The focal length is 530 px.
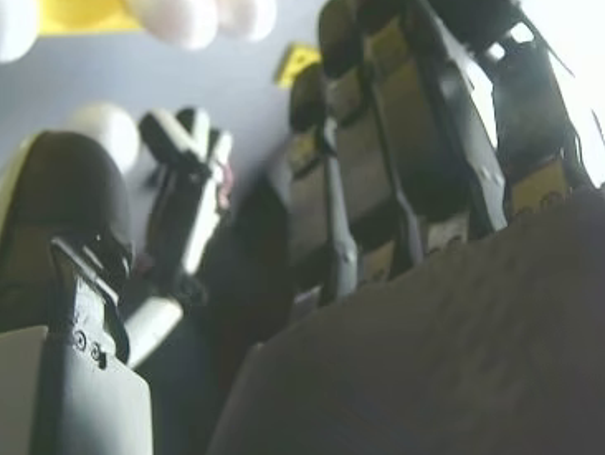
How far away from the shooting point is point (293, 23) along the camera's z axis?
1.320 feet

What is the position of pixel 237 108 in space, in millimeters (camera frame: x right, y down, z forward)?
(-58, -107, 477)

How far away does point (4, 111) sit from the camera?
329 mm

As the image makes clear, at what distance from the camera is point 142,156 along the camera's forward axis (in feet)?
1.540

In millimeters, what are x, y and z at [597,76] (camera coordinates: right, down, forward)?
(227, -115, 389)

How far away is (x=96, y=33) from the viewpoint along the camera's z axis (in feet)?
1.010

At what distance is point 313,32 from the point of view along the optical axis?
428 millimetres

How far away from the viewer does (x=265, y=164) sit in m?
0.641

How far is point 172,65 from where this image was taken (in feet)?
1.219

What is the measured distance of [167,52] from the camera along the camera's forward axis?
0.355 m

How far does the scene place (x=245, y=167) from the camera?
2.024ft
